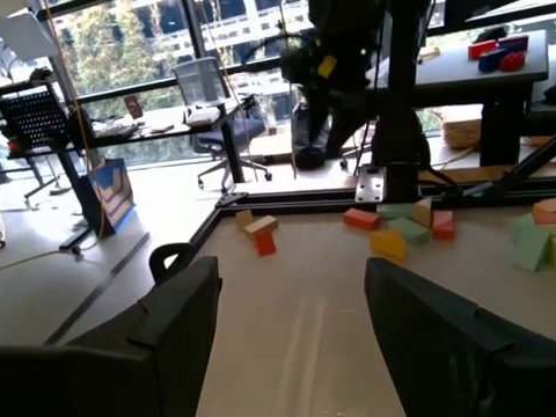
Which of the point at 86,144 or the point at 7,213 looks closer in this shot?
the point at 86,144

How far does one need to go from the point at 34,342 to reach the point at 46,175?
261.4 cm

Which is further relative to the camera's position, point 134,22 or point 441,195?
point 134,22

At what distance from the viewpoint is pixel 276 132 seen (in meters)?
3.523

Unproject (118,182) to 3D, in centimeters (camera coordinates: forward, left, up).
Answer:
(311.3, 136.9, 22.4)

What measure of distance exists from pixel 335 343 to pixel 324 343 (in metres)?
0.012

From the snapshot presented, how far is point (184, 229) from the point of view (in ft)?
9.180

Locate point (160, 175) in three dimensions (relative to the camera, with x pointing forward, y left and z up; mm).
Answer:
(3735, 1201, 336)

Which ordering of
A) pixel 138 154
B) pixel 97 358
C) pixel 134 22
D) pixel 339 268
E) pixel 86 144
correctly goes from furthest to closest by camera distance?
pixel 138 154, pixel 134 22, pixel 86 144, pixel 339 268, pixel 97 358

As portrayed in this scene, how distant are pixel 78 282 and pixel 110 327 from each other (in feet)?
8.865

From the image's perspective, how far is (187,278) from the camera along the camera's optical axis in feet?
0.285

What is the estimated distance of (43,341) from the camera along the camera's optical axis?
1.899 m

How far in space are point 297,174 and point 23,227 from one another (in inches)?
102.89

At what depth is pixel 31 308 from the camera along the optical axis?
2179 mm

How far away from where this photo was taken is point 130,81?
3477 mm

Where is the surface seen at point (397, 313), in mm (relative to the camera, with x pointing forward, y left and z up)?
(86, -27, -24)

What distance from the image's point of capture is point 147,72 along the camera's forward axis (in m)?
3.431

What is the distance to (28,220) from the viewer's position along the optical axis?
136.82 inches

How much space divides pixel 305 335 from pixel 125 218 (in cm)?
299.4

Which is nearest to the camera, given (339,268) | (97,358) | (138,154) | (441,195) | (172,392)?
(97,358)

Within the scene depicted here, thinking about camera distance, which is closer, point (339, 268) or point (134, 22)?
point (339, 268)

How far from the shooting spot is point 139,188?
11.970 feet

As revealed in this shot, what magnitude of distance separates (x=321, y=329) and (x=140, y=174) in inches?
144.58
